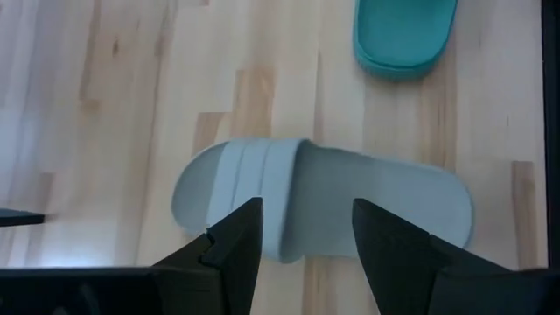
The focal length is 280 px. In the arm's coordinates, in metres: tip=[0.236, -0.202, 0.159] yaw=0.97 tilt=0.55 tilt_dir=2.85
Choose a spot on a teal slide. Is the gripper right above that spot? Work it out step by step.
Teal slide: at (308, 178)
Spot straight below the gripper: (323, 209)
Error right in the picture ≈ -0.012 m
Error up in the picture ≈ 0.027 m
Picture right, in the arm's axes = (cos(yaw), sin(yaw)) = (cos(0.97), sin(0.97)) = (0.565, 0.825)
Picture up, in the arm's axes = (-sin(yaw), cos(yaw)) = (-0.825, 0.565)
Move = error right * picture right + error up * picture up = -0.012 * (0.565, 0.825) + 0.027 * (-0.825, 0.565) = (-0.029, 0.005) m
Goal = tip + move = (0.236, -0.202) + (-0.029, 0.005) = (0.207, -0.197) m
Distance to move = sqrt((-0.029)^2 + 0.005^2) = 0.029 m
Lined up (within 0.02 m)? 0.029 >= 0.02, so no
